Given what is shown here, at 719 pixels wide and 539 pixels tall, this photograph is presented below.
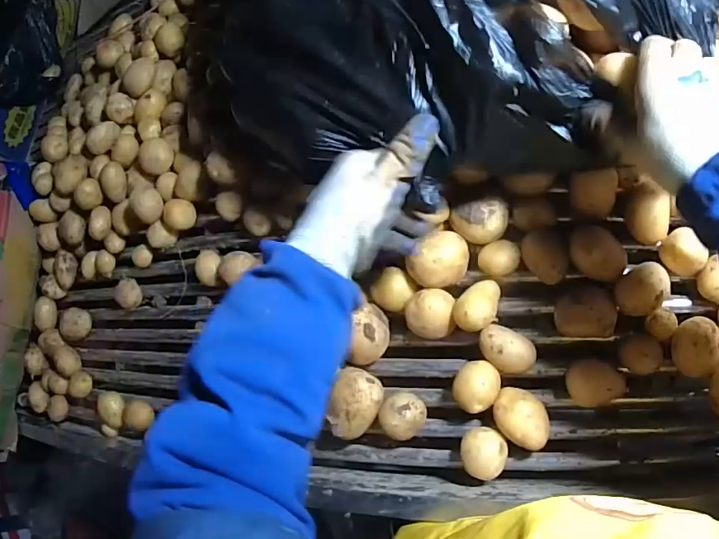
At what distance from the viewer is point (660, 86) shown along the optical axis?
0.898ft

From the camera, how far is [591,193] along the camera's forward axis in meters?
0.439

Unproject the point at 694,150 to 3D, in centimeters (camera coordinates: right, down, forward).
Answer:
(20.0, -8.0, 25.9)

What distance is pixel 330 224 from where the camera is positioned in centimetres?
35.9

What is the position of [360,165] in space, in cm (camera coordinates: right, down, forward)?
(-0.1, -7.9, 38.4)

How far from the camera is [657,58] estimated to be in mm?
284

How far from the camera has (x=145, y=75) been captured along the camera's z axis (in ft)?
2.366

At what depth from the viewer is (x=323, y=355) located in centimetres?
33.8

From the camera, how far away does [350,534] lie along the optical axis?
2.924 feet

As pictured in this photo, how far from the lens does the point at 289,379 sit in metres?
0.319

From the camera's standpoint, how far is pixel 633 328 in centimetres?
42.4
